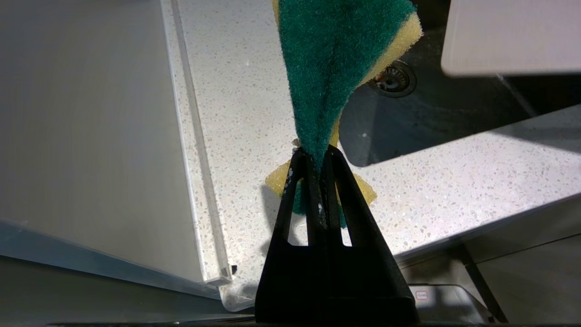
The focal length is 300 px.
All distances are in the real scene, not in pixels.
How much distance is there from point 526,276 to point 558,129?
0.58 meters

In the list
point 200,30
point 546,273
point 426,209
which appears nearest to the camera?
point 426,209

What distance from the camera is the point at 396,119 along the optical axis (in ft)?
1.86

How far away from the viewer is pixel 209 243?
275 millimetres

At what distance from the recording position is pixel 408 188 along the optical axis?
29.9 centimetres

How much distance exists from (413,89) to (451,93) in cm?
7.9

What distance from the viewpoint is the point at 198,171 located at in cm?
31.2

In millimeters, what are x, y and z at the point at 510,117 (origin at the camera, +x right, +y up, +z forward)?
(441, 103, 588)

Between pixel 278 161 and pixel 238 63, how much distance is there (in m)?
0.17

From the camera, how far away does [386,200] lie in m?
0.29

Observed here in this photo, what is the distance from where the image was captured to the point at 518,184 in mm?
302

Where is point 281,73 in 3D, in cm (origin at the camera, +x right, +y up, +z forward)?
(-1.3, 12.9, 40.0)

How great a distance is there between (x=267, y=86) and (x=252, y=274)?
236mm

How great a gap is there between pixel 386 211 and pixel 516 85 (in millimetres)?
537

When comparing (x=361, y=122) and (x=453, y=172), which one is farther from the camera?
(x=361, y=122)

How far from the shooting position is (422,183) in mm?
301

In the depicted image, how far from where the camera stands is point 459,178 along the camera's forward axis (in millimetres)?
304

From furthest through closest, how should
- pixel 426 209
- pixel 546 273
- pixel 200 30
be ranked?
pixel 546 273
pixel 200 30
pixel 426 209

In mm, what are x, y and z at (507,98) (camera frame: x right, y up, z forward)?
(452, 148, 610)

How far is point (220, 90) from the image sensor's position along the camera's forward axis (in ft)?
1.27

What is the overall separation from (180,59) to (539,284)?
917 mm

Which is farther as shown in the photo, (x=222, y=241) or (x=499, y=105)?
(x=499, y=105)
